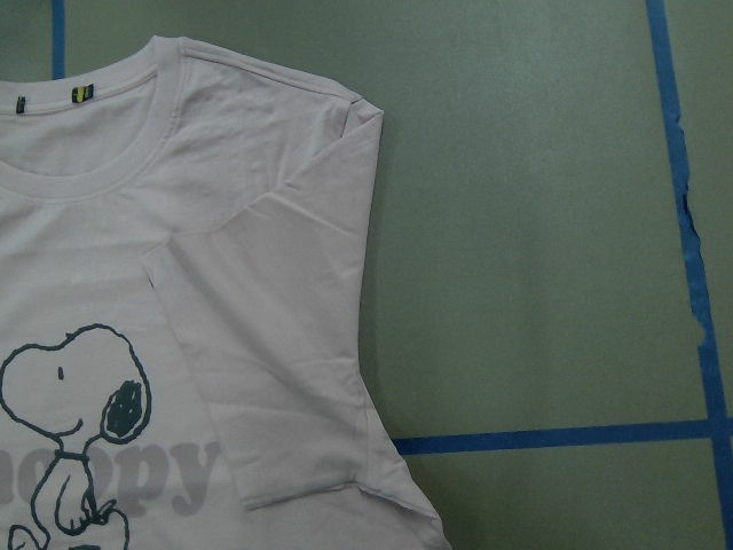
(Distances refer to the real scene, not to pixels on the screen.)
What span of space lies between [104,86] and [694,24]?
38.3cm

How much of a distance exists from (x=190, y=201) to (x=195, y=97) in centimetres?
7.1

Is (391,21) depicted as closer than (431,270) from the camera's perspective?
No

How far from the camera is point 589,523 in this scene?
0.29m

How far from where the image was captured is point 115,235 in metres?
0.36

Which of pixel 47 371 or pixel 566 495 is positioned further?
pixel 47 371

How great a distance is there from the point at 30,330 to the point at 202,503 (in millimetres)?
167

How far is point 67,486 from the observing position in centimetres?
34.3

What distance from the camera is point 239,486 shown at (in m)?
0.32

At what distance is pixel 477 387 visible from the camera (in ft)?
1.02

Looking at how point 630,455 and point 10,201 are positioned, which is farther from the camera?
point 10,201

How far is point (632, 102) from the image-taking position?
31.5 cm

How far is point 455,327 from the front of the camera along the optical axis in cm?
31.7

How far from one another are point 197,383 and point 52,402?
0.341 ft

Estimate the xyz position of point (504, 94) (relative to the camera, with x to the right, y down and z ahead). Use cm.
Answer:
(8.4, -11.0, 32.7)

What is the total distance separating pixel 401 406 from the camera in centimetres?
31.7

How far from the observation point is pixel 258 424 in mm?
326

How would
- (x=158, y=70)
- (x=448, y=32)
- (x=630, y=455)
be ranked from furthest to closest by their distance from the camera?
1. (x=158, y=70)
2. (x=448, y=32)
3. (x=630, y=455)

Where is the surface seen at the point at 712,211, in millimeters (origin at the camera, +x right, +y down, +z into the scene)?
(197, -35, 302)

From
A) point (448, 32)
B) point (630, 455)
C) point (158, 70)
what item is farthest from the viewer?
point (158, 70)

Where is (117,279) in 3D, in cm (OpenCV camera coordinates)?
(-16.7, 0.4, 35.4)

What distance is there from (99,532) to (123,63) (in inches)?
12.36

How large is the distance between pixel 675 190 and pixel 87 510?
41.1 cm
